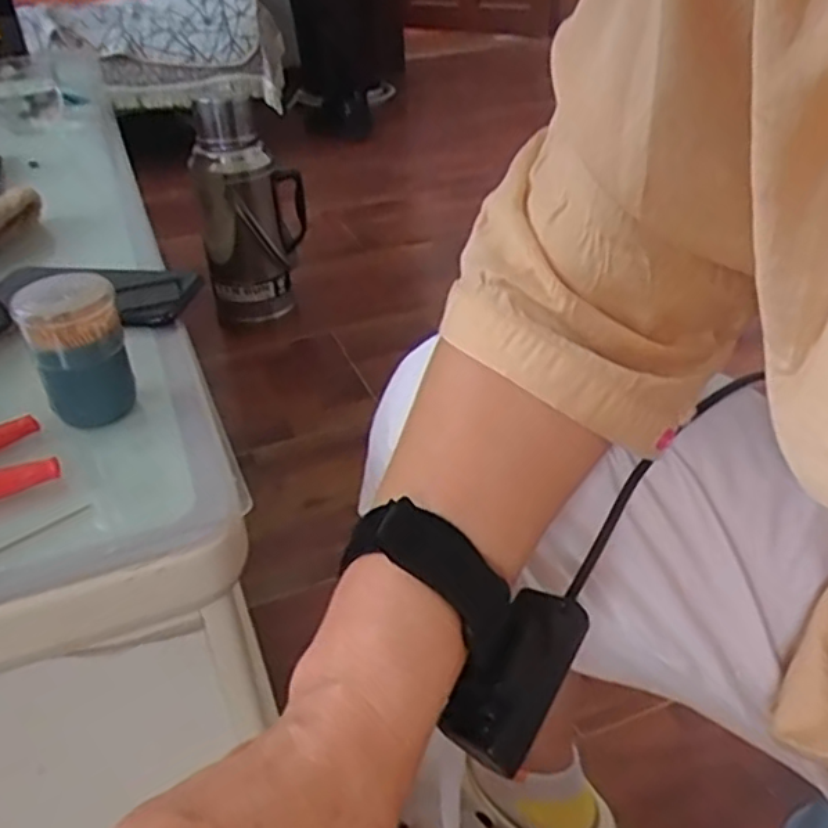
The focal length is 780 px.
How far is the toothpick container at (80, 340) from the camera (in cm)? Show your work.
Edges: (50, 275), (114, 422)
Physical size ~ 8.7 cm
Size in pixels = sqrt((114 - 50)**2 + (422 - 275)**2) = 160 px
Distance = focal length * physical size / size in pixels = 780 * 8.7 / 160 = 42.4 cm
